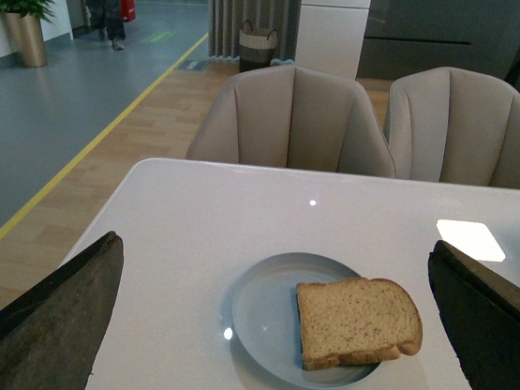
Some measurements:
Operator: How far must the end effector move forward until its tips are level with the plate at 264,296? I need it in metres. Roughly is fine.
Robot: 0.27 m.
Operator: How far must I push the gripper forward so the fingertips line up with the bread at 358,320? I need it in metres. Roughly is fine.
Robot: 0.21 m in the pointing direction.
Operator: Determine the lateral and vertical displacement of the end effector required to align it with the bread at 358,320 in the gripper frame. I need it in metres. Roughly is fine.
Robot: That's 0.13 m to the right and 0.30 m down.
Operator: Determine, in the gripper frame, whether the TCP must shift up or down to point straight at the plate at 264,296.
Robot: To aim directly at the plate at 264,296, the end effector must shift, in its own frame, down.
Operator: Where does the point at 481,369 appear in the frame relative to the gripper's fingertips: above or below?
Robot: The point at 481,369 appears below the gripper's fingertips in the frame.
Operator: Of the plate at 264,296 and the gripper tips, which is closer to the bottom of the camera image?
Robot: The plate at 264,296 is closer to the bottom edge than the gripper tips.
